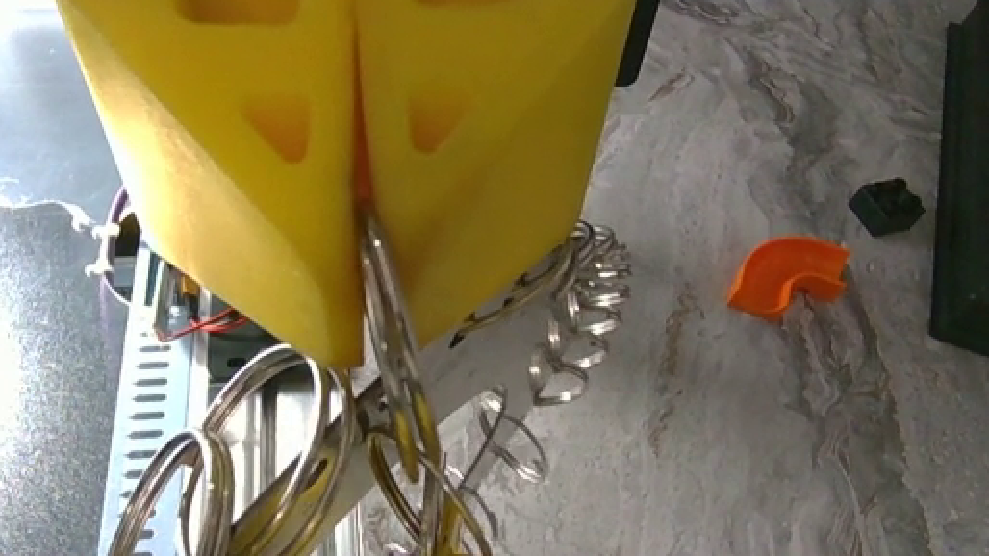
the small black block_width = 0.036 metres
sensor-to-small black block distance = 0.505 metres
